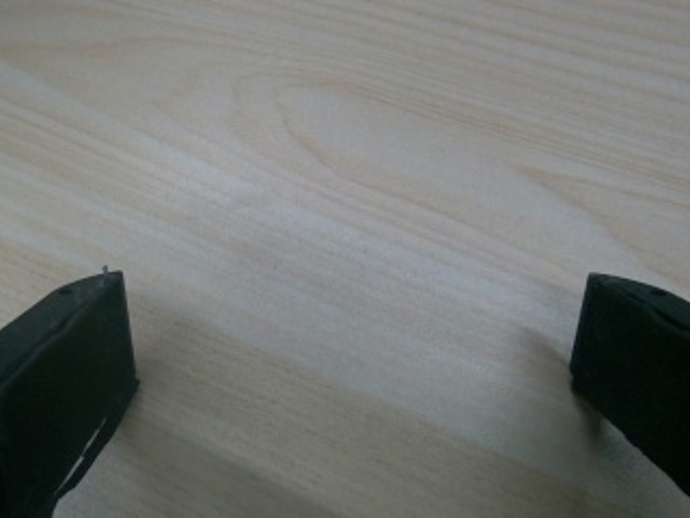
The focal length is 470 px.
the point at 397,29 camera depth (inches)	5.8
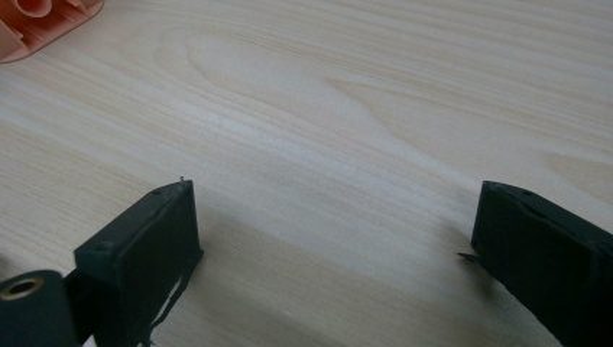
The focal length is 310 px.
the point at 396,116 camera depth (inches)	4.9
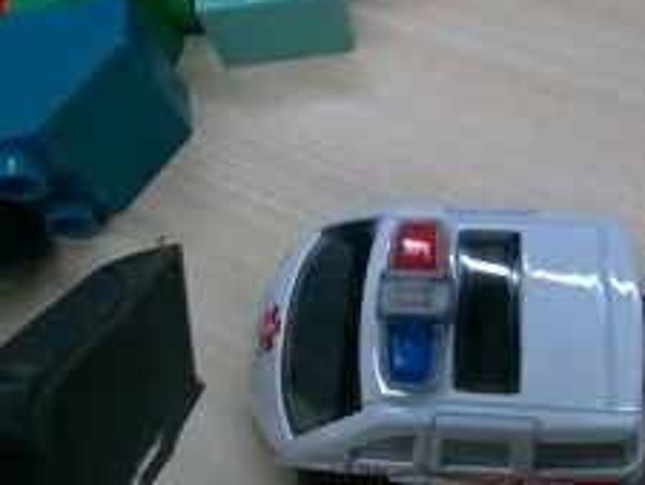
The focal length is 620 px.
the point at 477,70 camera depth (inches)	5.4
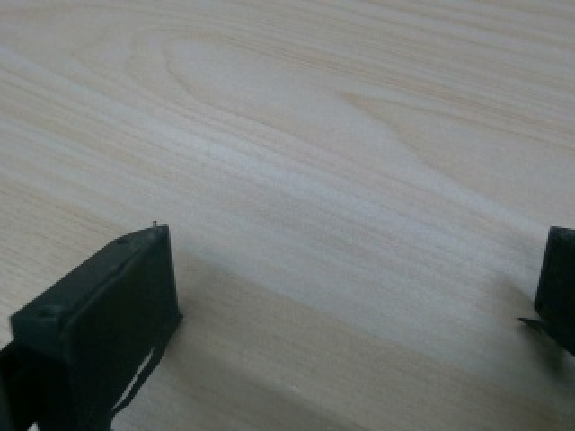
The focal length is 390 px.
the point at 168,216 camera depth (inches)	4.5
